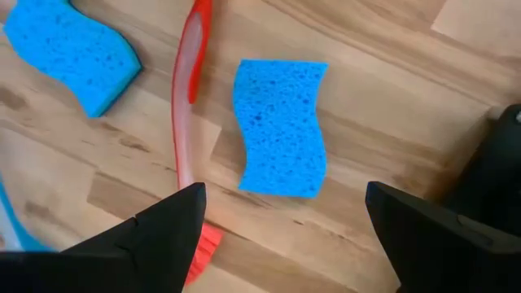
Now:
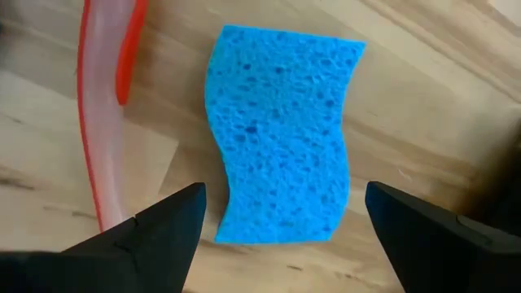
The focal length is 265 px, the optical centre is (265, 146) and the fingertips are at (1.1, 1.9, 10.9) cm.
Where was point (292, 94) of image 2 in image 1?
[281, 96]
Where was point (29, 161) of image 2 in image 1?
[148, 136]
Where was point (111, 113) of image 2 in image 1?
[186, 110]
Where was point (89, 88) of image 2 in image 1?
[176, 97]
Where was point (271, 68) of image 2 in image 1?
[268, 81]
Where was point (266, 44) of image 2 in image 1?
[265, 68]
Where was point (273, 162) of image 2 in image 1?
[272, 138]
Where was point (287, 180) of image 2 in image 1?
[282, 150]
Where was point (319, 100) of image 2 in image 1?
[299, 99]
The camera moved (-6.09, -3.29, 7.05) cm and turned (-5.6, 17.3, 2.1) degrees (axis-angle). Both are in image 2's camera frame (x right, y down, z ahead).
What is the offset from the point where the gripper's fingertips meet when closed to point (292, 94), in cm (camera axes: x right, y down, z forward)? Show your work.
Match in image 1: (281, 96)
Lens distortion: small
Without the rotation = (281, 96) rotated by (5.6, -17.3, -2.1) degrees = (197, 67)
Parallax in x = 197 - 292 = -95 px
Pixels from centre = 197 - 265 = -68 px
Depth = (focal length * move right - pixels from centre * move ahead) / parallax = (265 * (-6.09) - (-68) * 7.05) / (-95) = (-1613.85 - (-479.4)) / (-95) = -1134.45 / (-95) = 11.9 cm
Right of the camera = (x - centre x) * depth / focal length = (292 - 265) * 11.9 / 265 = 1.2 cm
Down from the camera = (y - centre y) * depth / focal length = (94 - 146) * 11.9 / 265 = -2.3 cm
From the fingertips = (right, down, depth) - fingertips = (1.2, -2.3, 11.9) - (1.1, 1.9, 10.9) = (0.1, -4.2, 1.0) cm
Between the fingers? no
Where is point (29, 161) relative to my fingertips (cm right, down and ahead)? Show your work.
Match in image 1: (148, 136)
Lens distortion: small
Without the rotation = (148, 136) rotated by (5.6, -17.3, -2.1) degrees = (31, 112)
Parallax in y = 112 - 161 = -49 px
Pixels from centre = 112 - 146 = -34 px
Depth = (focal length * move down - pixels from centre * move ahead) / parallax = (265 * (-3.29) - (-34) * 7.05) / (-49) = (-871.85 - (-239.7)) / (-49) = -632.15 / (-49) = 12.9 cm
Right of the camera: about -11.7 cm
Down from the camera: about 0.8 cm
From the fingertips = (right, down, depth) - fingertips = (-11.7, 0.8, 12.9) - (1.1, 1.9, 10.9) = (-12.8, -1.1, 2.0) cm
Between the fingers? no
